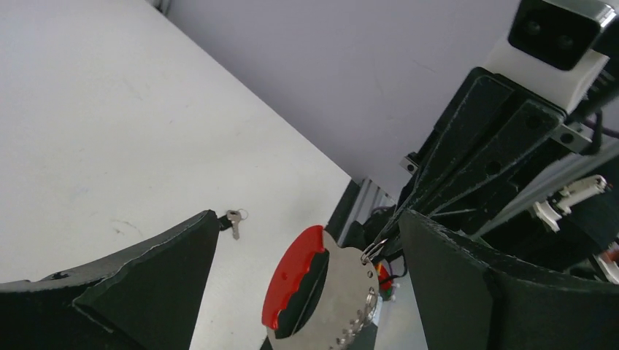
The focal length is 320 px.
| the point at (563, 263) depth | 159.0 cm |
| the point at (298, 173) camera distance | 69.7 cm |
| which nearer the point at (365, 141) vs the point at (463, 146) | the point at (463, 146) |
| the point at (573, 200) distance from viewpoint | 157.7 cm |
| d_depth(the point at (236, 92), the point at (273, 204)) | 17.3 cm |
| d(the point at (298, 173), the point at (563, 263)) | 164.5 cm |
